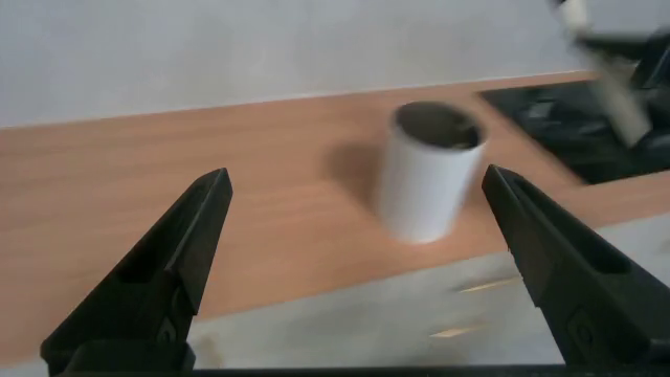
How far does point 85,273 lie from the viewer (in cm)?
51.2

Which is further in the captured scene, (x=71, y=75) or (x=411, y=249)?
(x=71, y=75)

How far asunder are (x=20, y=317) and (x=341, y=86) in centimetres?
84.4

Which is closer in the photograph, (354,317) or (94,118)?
(354,317)

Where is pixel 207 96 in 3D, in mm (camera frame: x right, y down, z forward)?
(-331, -254, 897)

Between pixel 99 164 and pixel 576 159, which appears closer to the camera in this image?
pixel 99 164

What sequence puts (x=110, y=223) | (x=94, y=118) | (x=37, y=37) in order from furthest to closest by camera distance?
1. (x=94, y=118)
2. (x=37, y=37)
3. (x=110, y=223)

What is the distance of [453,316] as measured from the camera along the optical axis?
27.76 inches

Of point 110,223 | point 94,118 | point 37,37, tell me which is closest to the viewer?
point 110,223

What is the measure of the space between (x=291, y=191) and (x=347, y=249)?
0.560ft

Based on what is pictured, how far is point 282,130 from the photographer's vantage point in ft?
2.700

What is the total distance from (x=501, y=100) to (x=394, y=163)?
2.371 ft

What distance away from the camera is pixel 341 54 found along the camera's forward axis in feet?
3.032

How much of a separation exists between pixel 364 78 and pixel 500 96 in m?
0.431

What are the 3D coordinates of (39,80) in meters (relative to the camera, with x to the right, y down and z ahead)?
(-0.657, -0.253, 0.756)

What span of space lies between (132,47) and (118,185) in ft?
1.111

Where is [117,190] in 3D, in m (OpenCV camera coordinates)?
(-0.404, -0.006, 0.637)

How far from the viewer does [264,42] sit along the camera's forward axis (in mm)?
841

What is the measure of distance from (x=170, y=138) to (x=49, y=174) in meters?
0.228

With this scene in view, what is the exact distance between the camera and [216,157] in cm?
72.7

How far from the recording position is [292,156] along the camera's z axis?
75.3 centimetres

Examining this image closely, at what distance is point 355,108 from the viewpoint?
3.031 feet

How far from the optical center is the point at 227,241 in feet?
1.884
